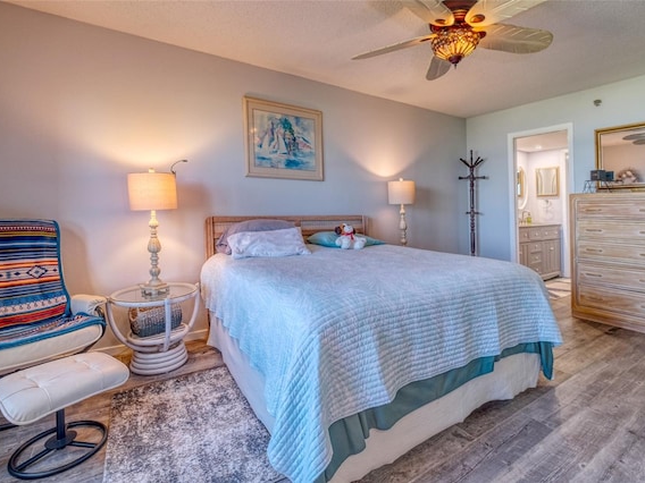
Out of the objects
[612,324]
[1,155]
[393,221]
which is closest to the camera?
[1,155]

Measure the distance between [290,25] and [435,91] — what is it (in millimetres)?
2172

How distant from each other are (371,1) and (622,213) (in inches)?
117

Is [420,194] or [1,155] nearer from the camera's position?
[1,155]

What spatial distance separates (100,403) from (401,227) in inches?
136

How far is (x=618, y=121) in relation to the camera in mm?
3717

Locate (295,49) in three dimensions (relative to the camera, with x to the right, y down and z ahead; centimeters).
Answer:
(-24, -171, 300)

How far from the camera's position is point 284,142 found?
3.56 meters

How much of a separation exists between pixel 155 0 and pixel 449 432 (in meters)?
3.27

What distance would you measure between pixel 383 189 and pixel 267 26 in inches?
93.2

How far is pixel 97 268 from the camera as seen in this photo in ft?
9.05

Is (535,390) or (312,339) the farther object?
(535,390)

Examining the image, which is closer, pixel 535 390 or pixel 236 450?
pixel 236 450

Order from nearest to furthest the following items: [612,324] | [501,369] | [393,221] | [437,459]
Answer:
[437,459] < [501,369] < [612,324] < [393,221]

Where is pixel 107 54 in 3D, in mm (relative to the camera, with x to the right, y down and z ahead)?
(-1726, -1501, 2747)

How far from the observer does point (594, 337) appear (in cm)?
296

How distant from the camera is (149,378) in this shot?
96.3 inches

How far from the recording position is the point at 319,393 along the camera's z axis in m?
1.18

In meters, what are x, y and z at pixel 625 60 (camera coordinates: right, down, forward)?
(2.93, -1.75, 3.19)

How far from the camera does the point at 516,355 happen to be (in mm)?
1984

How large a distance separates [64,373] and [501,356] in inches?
88.4

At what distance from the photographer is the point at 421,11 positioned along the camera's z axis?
75.2 inches

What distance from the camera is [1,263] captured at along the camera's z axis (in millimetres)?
2169
